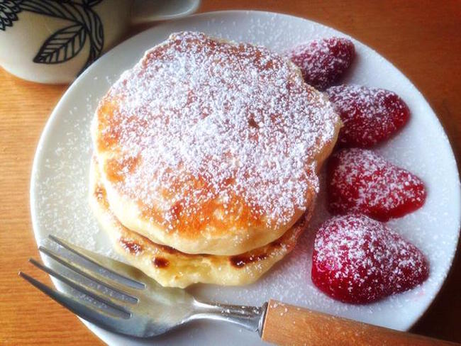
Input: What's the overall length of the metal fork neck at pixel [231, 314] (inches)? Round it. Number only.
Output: 1
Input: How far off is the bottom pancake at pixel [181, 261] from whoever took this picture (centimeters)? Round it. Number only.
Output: 30
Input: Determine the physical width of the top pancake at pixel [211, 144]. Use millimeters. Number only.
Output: 92
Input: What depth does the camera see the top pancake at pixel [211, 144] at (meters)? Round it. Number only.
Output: 0.30
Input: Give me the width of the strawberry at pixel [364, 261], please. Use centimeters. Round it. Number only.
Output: 3
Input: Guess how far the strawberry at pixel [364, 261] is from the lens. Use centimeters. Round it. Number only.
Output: 29
